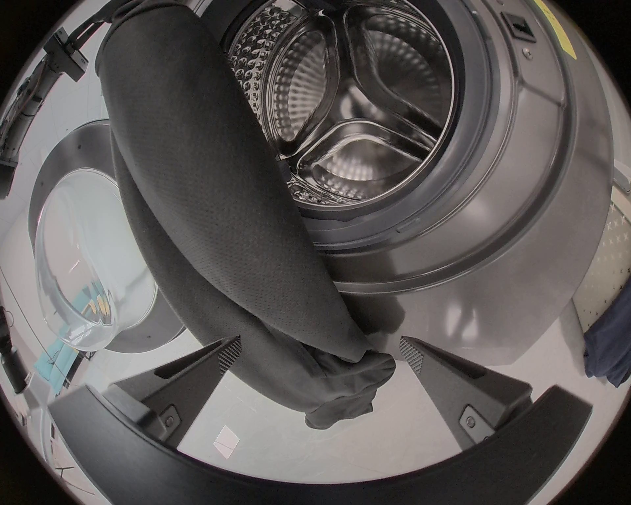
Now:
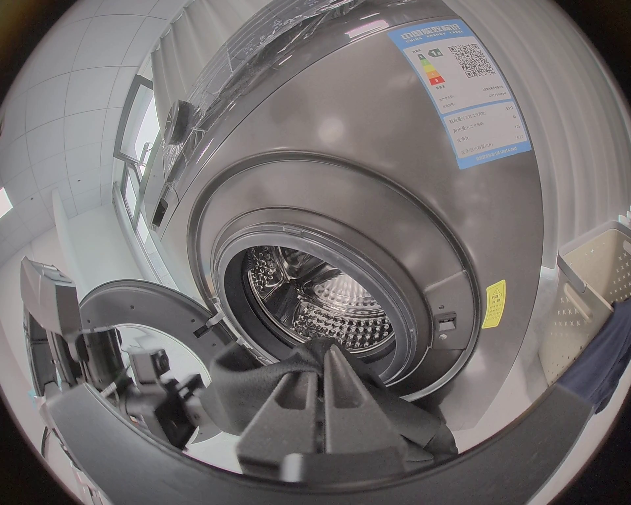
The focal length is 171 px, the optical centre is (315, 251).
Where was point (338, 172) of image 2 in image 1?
out of view
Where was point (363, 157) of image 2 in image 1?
out of view
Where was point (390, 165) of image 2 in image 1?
out of view
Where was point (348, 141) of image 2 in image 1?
out of view
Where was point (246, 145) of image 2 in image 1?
out of view
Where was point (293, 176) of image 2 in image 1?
out of view
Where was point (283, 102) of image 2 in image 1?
out of view
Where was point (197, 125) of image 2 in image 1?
out of view
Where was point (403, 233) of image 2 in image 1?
out of view
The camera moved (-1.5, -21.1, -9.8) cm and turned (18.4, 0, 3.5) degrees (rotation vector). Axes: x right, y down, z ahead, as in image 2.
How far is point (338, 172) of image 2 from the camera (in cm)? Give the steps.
Match in image 1: out of view, so can't triangulate
Estimated depth ~ 12.1 cm
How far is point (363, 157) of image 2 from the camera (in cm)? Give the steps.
Match in image 1: out of view, so can't triangulate
Estimated depth ~ 10.6 cm
